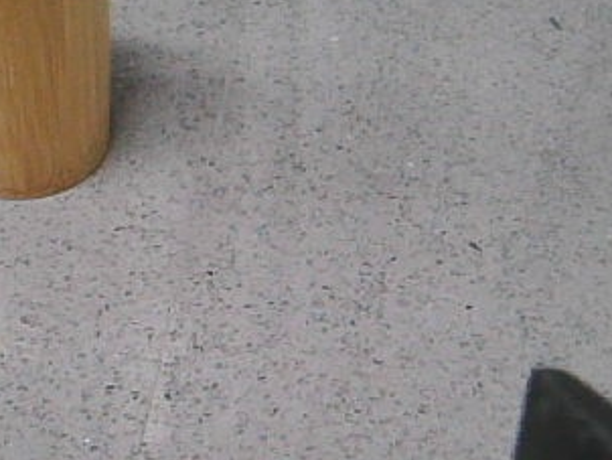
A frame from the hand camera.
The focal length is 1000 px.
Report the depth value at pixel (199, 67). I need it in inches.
about 19.4 inches
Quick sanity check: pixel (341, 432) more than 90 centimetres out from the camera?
no
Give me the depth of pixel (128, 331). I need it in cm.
about 38.8 centimetres
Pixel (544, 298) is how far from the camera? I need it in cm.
about 42.6 centimetres
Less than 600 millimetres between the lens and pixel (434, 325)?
yes
